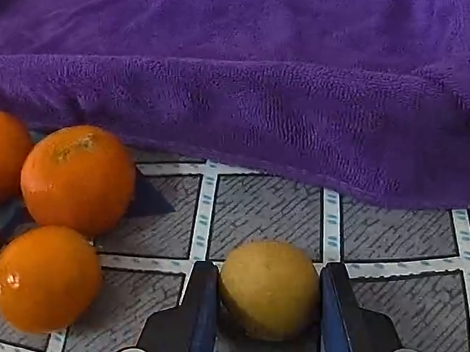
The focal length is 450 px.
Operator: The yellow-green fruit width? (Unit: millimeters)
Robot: 25 mm
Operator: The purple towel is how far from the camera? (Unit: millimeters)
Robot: 197 mm
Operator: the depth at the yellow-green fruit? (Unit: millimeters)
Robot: 105 mm
